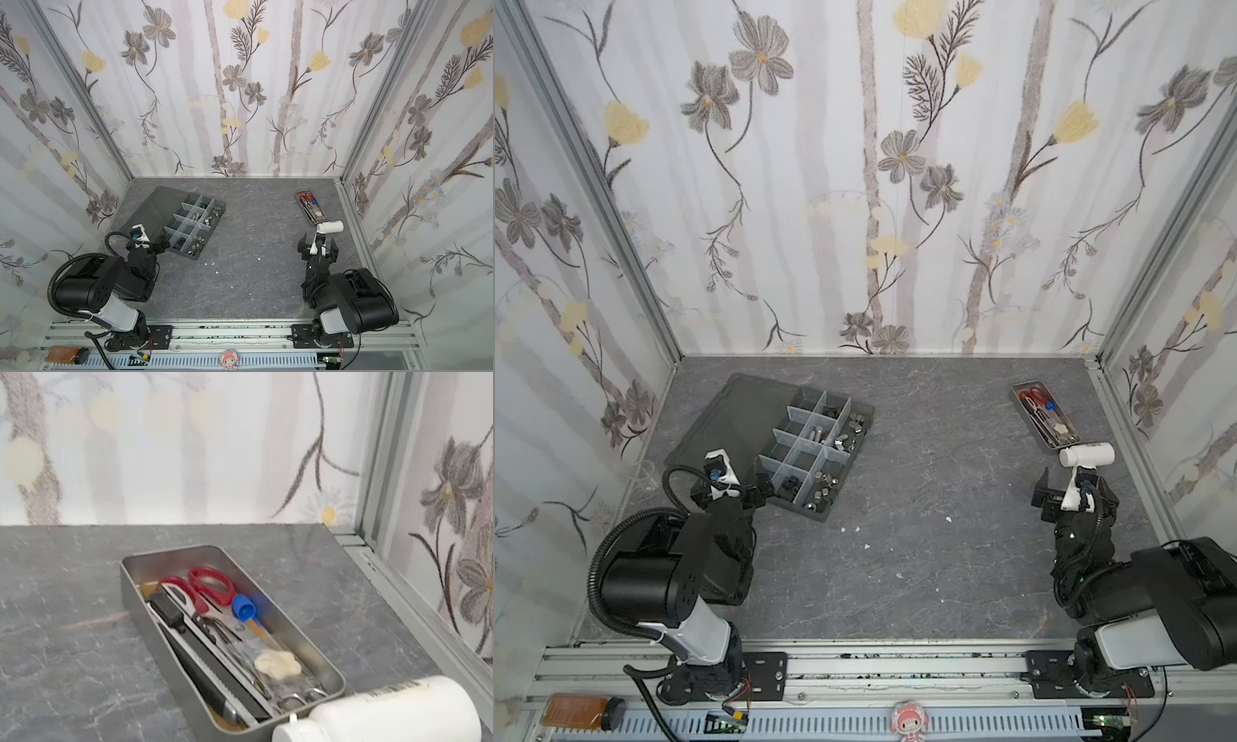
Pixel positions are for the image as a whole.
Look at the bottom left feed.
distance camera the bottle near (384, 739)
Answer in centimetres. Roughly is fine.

21

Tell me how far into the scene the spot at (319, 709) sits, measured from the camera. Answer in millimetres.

230

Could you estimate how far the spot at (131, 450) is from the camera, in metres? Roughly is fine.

0.52

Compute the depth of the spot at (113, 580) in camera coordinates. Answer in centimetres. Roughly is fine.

41

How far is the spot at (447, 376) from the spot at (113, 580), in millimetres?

376

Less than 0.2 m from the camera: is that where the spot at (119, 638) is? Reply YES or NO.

NO.

